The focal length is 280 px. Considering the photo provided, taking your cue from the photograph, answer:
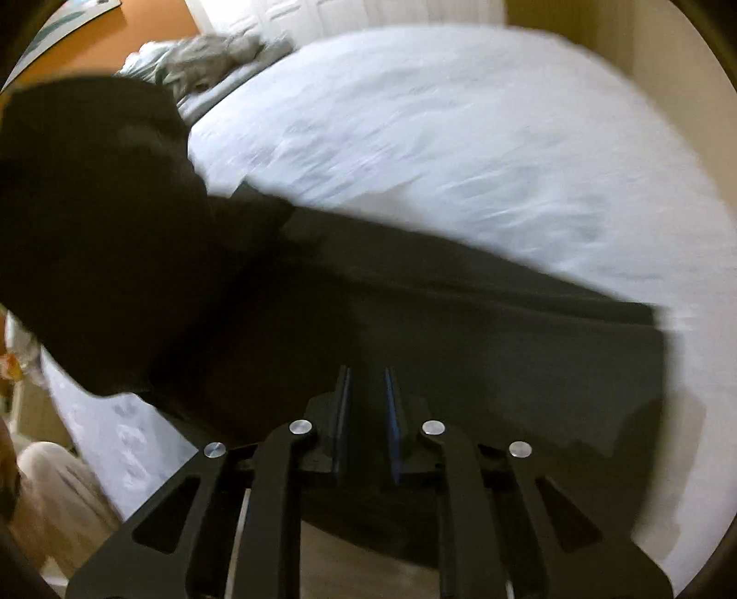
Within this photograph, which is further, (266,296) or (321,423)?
(266,296)

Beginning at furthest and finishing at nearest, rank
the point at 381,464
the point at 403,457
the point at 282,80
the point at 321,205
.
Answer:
the point at 282,80 → the point at 321,205 → the point at 381,464 → the point at 403,457

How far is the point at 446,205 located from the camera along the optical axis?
213 mm

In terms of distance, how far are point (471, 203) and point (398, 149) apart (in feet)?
0.379

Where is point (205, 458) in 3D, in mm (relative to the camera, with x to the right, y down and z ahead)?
(-47, 46, 62)

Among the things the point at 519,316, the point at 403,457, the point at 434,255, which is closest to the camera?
the point at 403,457

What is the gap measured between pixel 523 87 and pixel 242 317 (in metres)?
0.521

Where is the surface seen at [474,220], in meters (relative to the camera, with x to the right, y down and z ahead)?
(0.082, -0.060, 0.199)

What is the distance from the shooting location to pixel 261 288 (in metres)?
0.207

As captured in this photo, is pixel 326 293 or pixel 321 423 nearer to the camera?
pixel 321 423

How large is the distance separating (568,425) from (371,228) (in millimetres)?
194

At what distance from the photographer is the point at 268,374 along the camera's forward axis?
0.559 ft

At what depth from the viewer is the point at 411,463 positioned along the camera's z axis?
6.8 centimetres

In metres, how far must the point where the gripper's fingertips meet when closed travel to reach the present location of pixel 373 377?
0.029

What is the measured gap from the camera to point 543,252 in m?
0.173

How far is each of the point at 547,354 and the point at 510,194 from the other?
138 mm

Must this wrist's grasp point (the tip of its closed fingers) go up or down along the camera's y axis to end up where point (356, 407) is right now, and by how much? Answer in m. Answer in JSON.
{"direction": "down", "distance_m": 0.023}

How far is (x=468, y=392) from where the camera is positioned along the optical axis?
0.466ft

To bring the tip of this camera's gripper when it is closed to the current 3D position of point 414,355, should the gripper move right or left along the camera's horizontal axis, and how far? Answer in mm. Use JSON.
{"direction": "right", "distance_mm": 26}

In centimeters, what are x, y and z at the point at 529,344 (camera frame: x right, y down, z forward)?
(9.5, 2.6, 14.6)

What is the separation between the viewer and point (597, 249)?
16.2 cm

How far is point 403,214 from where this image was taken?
0.219 m

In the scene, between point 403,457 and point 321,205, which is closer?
point 403,457

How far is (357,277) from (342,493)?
13.7 cm

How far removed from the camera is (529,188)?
0.205m

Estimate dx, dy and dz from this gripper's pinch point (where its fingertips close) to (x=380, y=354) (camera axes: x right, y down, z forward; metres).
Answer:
(0.007, -0.005, 0.035)

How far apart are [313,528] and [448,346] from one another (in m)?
0.133
